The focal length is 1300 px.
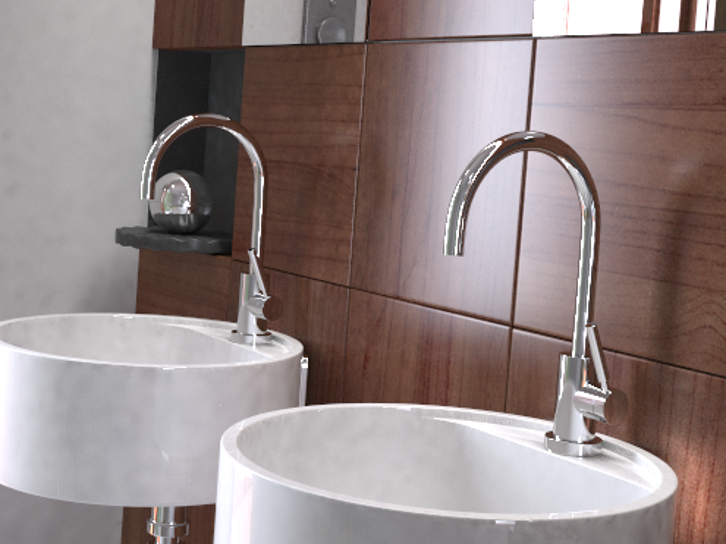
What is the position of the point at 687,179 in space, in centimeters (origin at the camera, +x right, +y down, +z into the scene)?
(31, -9, 123)

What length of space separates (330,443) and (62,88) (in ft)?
3.21

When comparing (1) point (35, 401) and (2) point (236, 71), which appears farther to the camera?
(2) point (236, 71)

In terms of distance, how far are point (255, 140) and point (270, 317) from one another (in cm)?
24

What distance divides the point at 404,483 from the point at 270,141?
0.64 m

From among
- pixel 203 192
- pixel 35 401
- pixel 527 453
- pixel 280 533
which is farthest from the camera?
pixel 203 192

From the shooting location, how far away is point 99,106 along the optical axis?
2.13 meters

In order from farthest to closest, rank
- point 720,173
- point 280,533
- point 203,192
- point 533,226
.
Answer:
point 203,192 → point 533,226 → point 720,173 → point 280,533

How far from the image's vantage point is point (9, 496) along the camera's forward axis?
6.99 ft

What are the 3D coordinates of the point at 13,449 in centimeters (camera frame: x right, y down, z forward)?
(-42, 21, 156)

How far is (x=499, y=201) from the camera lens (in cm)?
145

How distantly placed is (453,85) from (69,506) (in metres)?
1.09

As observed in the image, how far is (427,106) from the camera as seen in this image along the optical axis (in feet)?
5.12

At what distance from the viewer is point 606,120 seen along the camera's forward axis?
1.32 m

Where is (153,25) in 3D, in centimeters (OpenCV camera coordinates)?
(-35, -41, 217)

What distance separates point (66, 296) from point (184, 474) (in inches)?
27.3

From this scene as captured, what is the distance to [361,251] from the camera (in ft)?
5.49

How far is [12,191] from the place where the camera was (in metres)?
2.07

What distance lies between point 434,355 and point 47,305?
833mm

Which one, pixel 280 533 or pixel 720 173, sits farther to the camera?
pixel 720 173

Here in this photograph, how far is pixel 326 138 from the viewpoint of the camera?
174 cm

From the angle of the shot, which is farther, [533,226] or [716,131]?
[533,226]

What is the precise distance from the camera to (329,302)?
5.69ft
